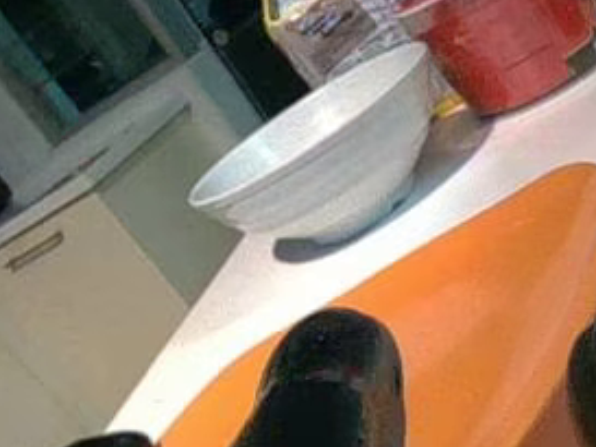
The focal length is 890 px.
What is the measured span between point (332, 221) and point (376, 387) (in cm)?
39.2

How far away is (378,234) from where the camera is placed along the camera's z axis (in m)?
0.474

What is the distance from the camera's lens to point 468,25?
485 millimetres

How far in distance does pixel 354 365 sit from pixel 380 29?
1.723 ft

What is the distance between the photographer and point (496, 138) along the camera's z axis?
0.488 m

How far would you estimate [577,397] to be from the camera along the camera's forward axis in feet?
0.316

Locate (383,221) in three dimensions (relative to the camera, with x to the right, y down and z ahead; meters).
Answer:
(0.048, -0.001, 0.486)

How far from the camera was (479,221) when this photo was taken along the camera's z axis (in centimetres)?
32.0

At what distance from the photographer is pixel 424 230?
0.439 m

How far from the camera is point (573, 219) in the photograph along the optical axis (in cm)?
26.8

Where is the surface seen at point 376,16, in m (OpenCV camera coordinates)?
(0.054, -0.136, 0.590)

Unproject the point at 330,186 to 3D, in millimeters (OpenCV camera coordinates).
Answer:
(18, -18, 456)

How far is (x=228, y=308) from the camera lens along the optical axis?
525 millimetres

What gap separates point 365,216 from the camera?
0.482 metres
